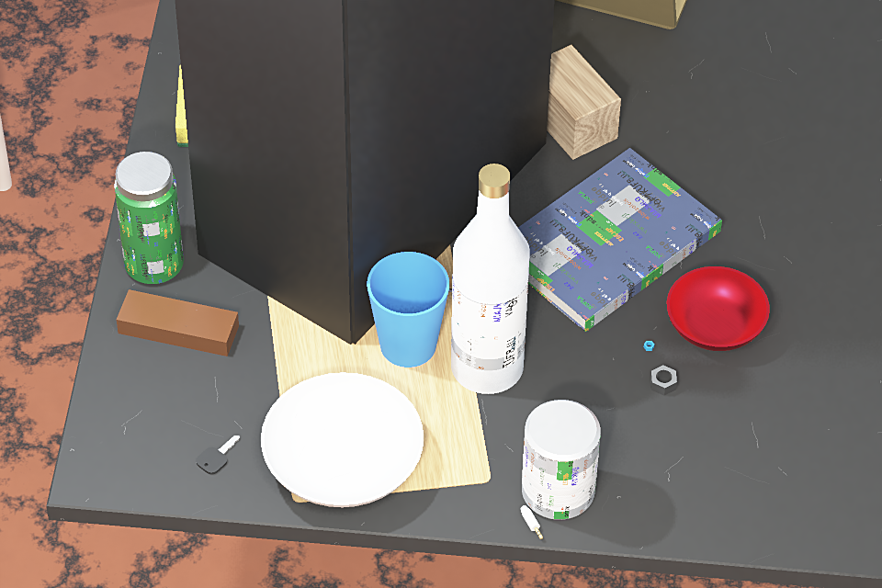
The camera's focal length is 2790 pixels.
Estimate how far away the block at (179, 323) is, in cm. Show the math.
Physical span ≈ 12.6 cm
Opposite edges: (119, 310), (235, 335)
Apparent span = √((235 - 119)² + (335 - 310)²) = 119 px
Distance from the camera = focal length × physical span / apparent span = 2790 × 12.6 / 119 = 295.4 cm
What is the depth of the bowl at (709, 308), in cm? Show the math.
Physical span ≈ 10.7 cm
Opposite edges: (667, 308), (769, 308)
Apparent span = 769 - 667 = 102 px
Distance from the camera = focal length × physical span / apparent span = 2790 × 10.7 / 102 = 292.7 cm
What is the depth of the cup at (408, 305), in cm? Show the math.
Physical span ≈ 12.1 cm
Opposite edges: (408, 252), (408, 367)
Apparent span = 367 - 252 = 115 px
Distance from the camera = focal length × physical span / apparent span = 2790 × 12.1 / 115 = 293.6 cm
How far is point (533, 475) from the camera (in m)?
2.755
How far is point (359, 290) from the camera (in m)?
2.874
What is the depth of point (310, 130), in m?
2.706
